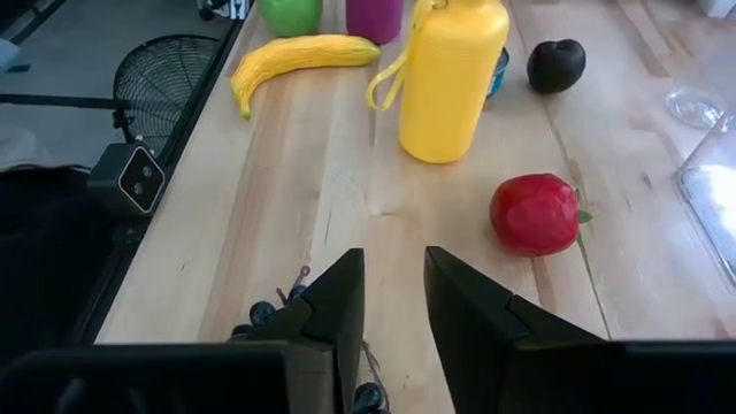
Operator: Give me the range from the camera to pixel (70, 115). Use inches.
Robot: 64.1 in
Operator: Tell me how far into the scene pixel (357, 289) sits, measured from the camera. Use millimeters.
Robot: 81 mm
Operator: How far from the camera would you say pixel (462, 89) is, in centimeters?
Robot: 28.8 cm
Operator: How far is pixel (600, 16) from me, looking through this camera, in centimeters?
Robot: 52.9 cm
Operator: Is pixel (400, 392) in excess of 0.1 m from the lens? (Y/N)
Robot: Y
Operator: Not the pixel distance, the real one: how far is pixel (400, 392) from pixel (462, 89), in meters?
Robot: 0.222 m
